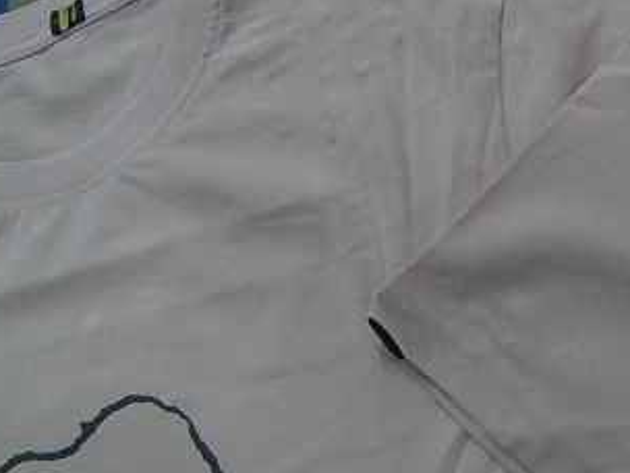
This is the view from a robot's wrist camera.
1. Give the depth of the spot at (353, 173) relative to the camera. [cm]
Close to 34.5cm.
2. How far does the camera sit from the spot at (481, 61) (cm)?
That's 33.0cm.
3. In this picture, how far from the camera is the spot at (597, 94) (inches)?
Estimated at 12.0in.
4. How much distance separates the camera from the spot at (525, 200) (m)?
0.310m from the camera.
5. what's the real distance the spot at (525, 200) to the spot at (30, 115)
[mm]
Roughly 218mm.
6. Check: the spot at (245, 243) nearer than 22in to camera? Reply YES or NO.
YES.
